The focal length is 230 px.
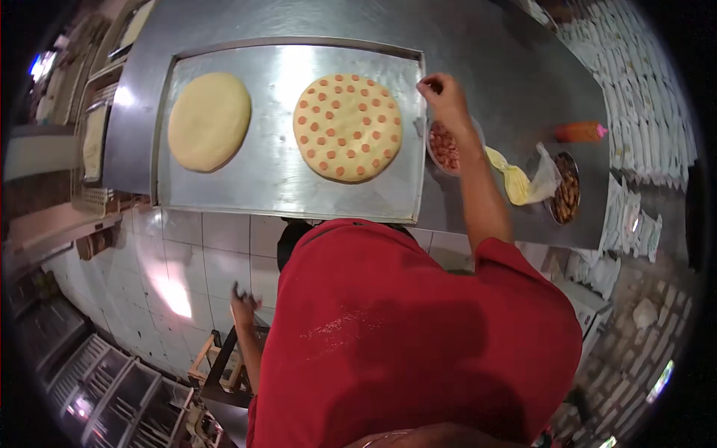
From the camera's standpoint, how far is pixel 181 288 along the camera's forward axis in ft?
4.56

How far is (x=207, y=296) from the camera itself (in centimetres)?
143.4

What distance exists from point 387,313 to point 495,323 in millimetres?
104

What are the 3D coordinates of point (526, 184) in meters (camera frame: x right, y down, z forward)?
(0.519, -0.100, 0.539)

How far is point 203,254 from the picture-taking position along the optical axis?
135.8 centimetres

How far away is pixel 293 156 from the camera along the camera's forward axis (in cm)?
49.8

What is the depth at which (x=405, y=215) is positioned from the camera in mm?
544

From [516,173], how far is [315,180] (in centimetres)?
56.5

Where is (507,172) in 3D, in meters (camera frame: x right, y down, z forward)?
(0.444, -0.132, 0.543)

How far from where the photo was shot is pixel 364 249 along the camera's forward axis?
13.05 inches

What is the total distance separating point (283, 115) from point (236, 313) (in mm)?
529

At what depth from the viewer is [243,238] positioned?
1367mm

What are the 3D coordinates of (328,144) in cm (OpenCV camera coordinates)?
(-4.9, -15.5, 46.5)

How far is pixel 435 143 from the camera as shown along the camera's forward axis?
0.51m

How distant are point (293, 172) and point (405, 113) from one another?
11.96 inches

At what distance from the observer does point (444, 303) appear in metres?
0.19
